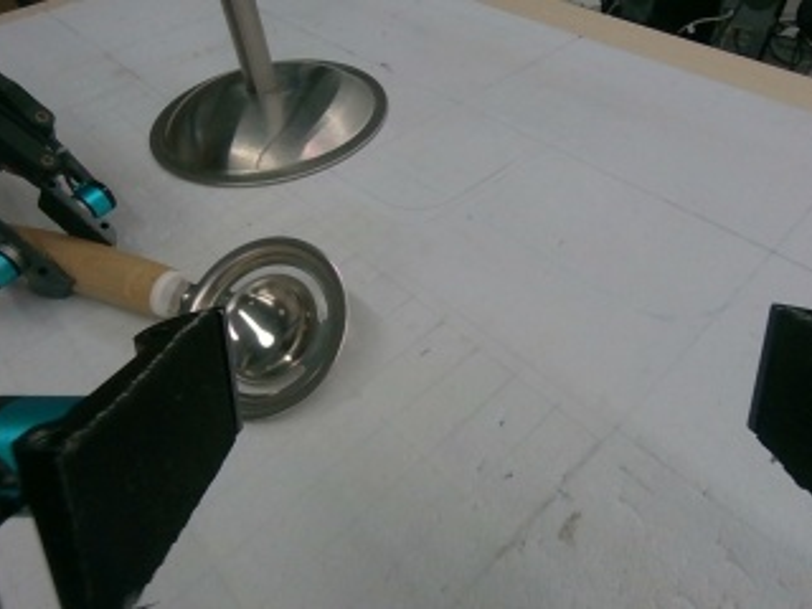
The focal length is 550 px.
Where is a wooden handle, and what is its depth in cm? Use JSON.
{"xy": [115, 275], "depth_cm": 23.4}
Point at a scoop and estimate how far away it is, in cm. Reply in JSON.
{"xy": [275, 285], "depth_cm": 23.2}
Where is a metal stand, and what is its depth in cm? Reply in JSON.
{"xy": [275, 120], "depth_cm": 33.4}
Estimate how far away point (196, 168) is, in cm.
30.8
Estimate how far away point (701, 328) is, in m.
0.219
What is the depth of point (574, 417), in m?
0.196
